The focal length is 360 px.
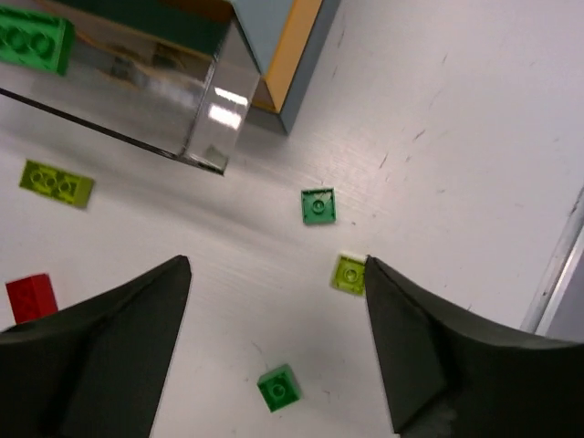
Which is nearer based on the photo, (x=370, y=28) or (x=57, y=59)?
(x=57, y=59)

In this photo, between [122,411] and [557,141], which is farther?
[557,141]

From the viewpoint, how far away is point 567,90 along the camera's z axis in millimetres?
343

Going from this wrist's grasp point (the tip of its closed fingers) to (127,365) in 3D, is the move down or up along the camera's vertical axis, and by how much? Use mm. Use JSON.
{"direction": "down", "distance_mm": 20}

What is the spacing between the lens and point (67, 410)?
0.226ft

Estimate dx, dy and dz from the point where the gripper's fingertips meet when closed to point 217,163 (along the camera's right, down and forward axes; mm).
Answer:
(-36, -51, 52)

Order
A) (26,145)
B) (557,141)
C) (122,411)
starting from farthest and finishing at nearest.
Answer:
1. (26,145)
2. (557,141)
3. (122,411)

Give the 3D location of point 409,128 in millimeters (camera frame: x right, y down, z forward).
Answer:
(117, -96, 356)

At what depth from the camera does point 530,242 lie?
34.7 cm

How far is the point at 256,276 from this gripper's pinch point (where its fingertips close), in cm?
22.5

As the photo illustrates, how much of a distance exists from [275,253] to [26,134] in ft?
1.00

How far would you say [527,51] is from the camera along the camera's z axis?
13.62 inches

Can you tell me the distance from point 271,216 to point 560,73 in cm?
31.6

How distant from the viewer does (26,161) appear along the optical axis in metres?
0.39

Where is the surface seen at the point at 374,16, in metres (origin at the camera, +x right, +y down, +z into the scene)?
(0.083, -0.209, 0.357)

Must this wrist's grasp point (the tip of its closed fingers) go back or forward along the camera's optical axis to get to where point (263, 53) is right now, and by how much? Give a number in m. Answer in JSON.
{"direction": "forward", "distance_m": 0.047}

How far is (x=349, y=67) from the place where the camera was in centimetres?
36.0

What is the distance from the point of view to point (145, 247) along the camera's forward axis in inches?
14.91

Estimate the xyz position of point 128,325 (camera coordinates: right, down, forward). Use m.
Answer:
(-0.043, 0.026, 0.093)

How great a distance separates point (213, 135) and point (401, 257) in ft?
0.80

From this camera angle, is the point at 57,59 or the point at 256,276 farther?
the point at 256,276

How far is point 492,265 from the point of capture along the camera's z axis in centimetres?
35.1

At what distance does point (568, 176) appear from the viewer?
0.34m

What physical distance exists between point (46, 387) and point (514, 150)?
400mm

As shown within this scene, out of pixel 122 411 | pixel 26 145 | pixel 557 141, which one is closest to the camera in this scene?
pixel 122 411

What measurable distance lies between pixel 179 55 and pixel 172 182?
163 millimetres

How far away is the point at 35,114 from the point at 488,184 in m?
0.48
